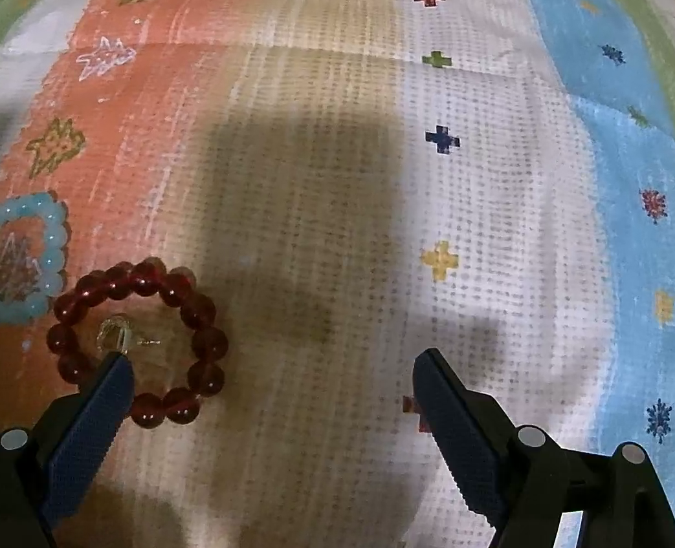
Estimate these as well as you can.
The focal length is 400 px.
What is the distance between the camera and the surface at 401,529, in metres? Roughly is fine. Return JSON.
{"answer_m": 0.12}

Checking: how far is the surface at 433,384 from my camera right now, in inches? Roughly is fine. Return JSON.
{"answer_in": 4}

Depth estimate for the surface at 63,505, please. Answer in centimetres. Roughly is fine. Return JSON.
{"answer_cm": 6}

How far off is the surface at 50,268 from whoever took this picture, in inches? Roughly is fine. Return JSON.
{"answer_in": 6}

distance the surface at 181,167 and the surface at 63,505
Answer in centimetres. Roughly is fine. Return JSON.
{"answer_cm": 14}

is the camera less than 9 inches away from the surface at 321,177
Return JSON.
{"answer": true}

